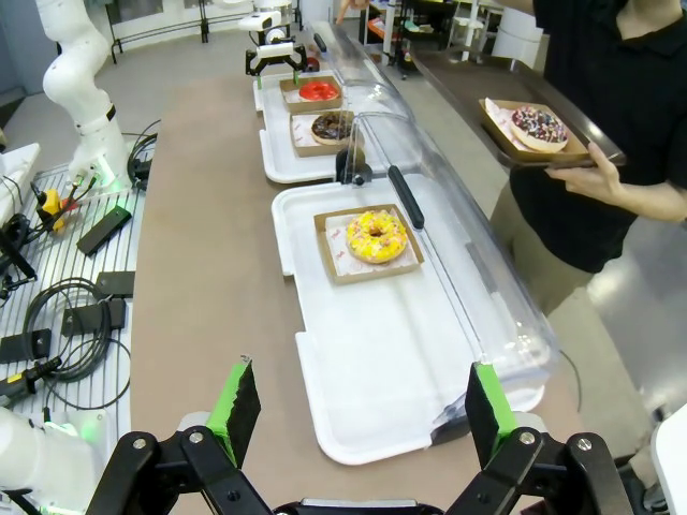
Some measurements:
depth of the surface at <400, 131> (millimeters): 520
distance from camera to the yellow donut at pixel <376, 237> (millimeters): 596
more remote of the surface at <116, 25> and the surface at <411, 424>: surface at <116, 25>
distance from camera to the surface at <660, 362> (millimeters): 1436
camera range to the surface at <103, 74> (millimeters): 2869
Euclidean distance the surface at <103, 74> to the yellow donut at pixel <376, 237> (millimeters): 3695
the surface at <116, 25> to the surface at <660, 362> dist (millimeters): 5094
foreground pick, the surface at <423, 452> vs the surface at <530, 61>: surface at <423, 452>
